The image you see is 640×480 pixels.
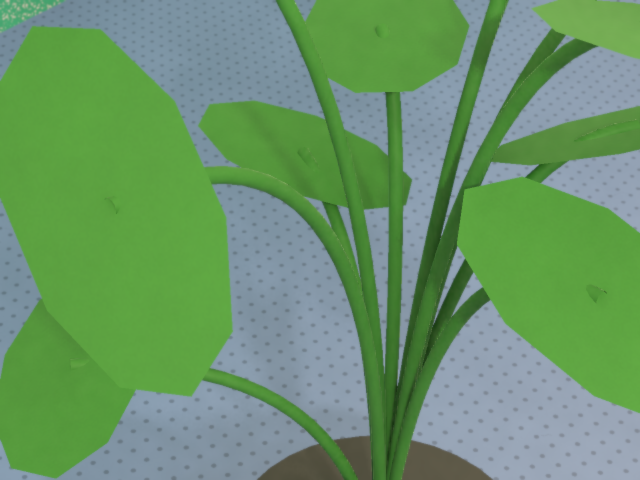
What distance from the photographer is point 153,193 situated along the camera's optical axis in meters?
0.277

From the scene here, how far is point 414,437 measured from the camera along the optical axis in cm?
61.9

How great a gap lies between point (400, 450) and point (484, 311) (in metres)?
0.278

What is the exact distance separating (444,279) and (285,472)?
0.421ft

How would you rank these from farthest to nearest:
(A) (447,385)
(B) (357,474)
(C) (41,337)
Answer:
(A) (447,385)
(B) (357,474)
(C) (41,337)

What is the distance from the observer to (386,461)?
0.425m

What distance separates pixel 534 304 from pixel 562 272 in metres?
0.012

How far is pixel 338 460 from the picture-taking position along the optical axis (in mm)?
420

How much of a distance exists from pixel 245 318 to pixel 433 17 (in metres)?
0.322

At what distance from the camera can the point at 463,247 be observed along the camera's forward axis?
32.7 cm

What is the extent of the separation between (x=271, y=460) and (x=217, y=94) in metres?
0.293

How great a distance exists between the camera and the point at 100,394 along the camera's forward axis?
1.217ft

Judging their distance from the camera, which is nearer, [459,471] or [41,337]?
[41,337]

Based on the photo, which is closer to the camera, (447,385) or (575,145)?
(575,145)

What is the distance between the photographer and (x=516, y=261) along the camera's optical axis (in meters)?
0.328

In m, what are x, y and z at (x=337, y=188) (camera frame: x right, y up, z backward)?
(0.005, 0.016, -0.424)

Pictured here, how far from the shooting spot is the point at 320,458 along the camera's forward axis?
0.485m

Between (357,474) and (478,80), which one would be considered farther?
(357,474)

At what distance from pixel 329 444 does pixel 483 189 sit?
11.4cm

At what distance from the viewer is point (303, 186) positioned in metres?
0.424

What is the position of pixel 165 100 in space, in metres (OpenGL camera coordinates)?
(-0.031, 0.028, -0.276)

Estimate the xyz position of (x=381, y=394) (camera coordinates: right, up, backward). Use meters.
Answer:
(0.018, -0.044, -0.399)

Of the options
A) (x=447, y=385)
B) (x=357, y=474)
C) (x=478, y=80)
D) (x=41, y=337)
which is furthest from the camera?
(x=447, y=385)
